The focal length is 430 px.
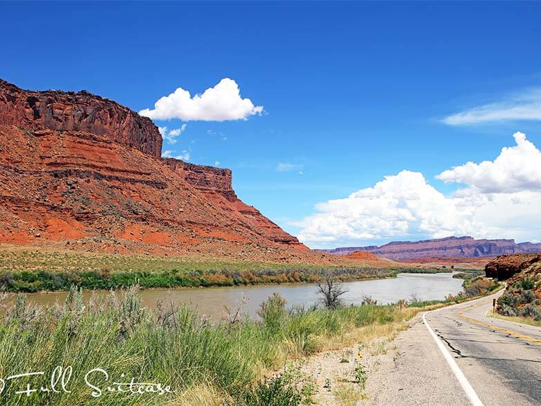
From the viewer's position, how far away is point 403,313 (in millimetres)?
23724

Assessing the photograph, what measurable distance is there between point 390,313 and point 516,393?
1663cm

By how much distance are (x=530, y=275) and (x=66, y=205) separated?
207 ft

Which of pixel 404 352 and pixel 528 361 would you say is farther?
pixel 404 352

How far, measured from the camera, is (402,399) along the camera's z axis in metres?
5.90

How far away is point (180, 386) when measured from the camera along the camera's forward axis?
5735 mm

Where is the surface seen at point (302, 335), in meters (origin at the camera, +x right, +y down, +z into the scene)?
(0.80, 3.28, 10.69)

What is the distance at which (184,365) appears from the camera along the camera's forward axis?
238 inches

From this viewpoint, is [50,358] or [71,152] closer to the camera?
[50,358]

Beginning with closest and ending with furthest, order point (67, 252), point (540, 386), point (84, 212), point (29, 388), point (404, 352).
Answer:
point (29, 388)
point (540, 386)
point (404, 352)
point (67, 252)
point (84, 212)

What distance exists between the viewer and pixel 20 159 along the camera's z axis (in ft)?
236

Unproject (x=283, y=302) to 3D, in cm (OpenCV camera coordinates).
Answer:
(40, 305, 1329)

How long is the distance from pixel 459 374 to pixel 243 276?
46.0 metres

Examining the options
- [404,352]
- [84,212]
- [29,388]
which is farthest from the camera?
[84,212]

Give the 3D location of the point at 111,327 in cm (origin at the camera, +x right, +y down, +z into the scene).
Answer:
(-200, 157, 549)

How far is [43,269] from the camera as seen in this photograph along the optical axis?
3856 cm

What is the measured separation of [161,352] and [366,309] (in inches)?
587

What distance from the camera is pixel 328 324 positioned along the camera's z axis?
43.8ft

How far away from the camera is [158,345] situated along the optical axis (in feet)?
20.5

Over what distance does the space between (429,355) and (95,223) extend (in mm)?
65891

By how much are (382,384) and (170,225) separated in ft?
245

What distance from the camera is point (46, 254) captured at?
4907 cm

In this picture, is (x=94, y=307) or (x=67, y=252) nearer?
(x=94, y=307)
